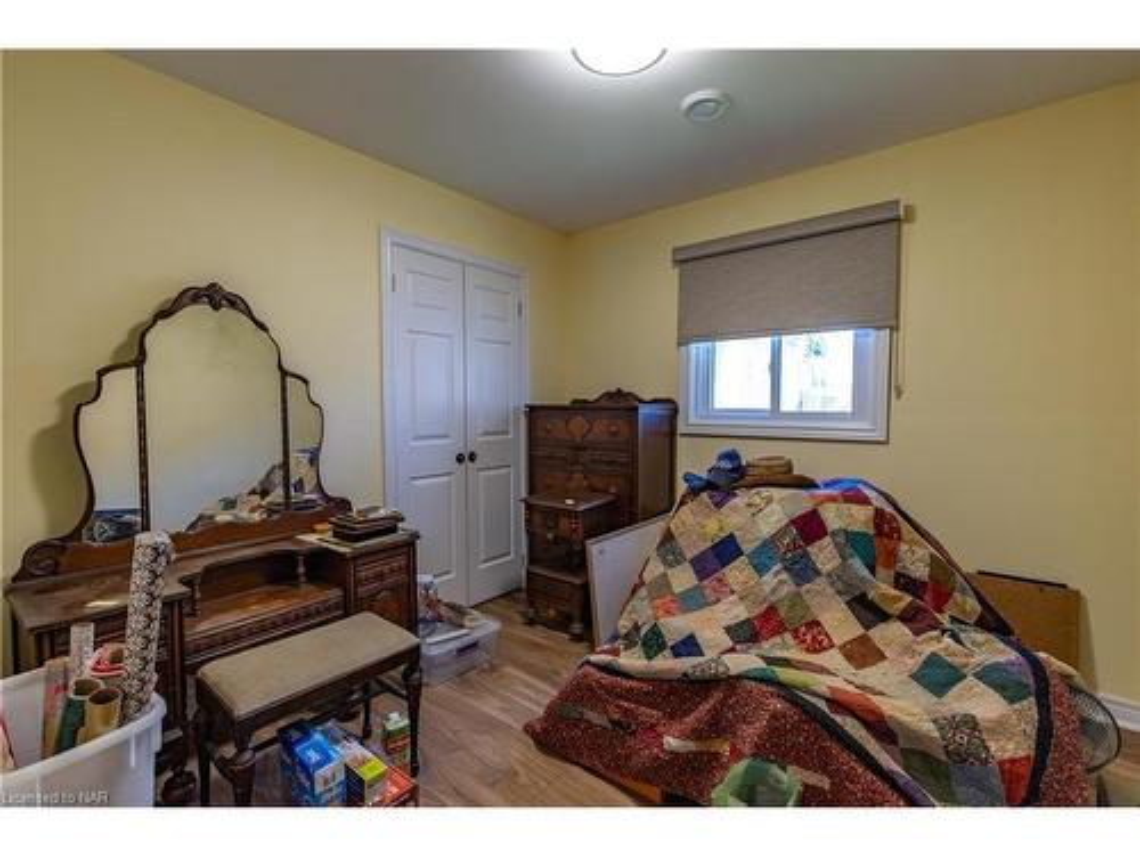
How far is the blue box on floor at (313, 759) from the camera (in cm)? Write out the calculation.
Endpoints: (309, 723), (309, 807)
Physical size ≈ 23.1 cm
Size in pixels = 807 − 723 = 84 px
Focal length ≈ 510 px
Distance from the camera = focal length × physical size / size in pixels = 510 × 23.1 / 84 = 140.2 cm
